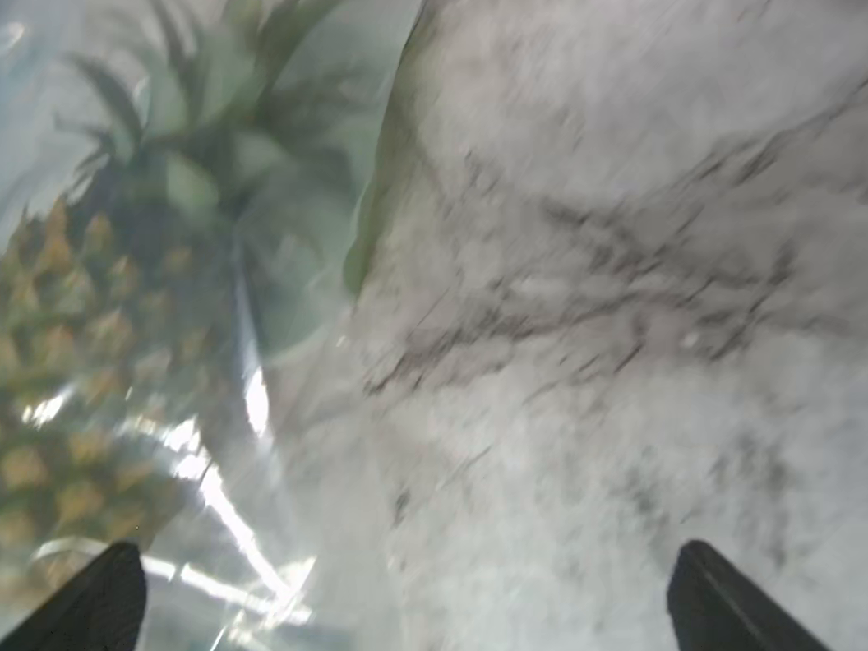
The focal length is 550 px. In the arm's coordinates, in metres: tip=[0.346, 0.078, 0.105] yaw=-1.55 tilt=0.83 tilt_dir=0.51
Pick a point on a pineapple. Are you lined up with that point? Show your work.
Pineapple: pixel (75, 394)
Where the gripper would land if it went straight down: (546, 505)
Error right in the picture ≈ -0.125 m
Error up in the picture ≈ 0.031 m
Picture right, in the arm's axes = (cos(yaw), sin(yaw)) = (cos(-1.55), sin(-1.55)) = (0.021, -1.000)
Picture up, in the arm's axes = (-sin(yaw), cos(yaw)) = (1.000, 0.021)
Move = error right * picture right + error up * picture up = -0.125 * (0.021, -1.000) + 0.031 * (1.000, 0.021) = (0.028, 0.126) m
Target = tip + move = (0.346, 0.078) + (0.028, 0.126) = (0.374, 0.204) m
Length of the move = sqrt(0.028^2 + 0.126^2) = 0.129 m
Lined up (within 0.02 m)? 0.129 >= 0.02, so no
